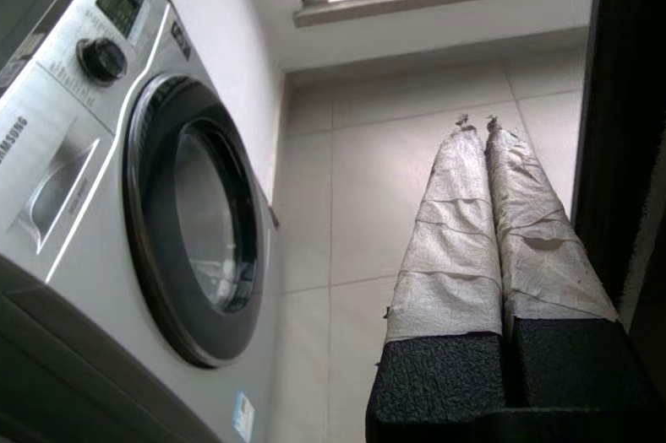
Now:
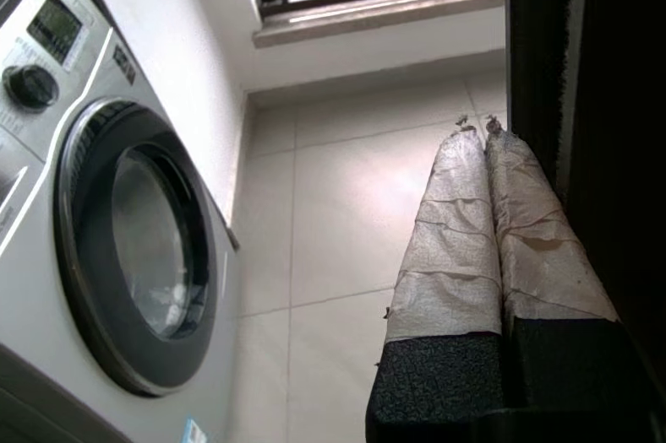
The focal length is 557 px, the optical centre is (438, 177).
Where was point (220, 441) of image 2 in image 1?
[265, 415]
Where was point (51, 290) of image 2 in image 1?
[121, 261]
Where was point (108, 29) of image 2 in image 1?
[166, 5]
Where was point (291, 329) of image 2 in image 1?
[331, 307]
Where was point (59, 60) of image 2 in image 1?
[124, 34]
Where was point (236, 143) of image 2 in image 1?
[275, 123]
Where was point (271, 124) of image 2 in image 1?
[309, 104]
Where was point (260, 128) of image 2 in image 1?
[298, 108]
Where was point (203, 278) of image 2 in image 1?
[251, 255]
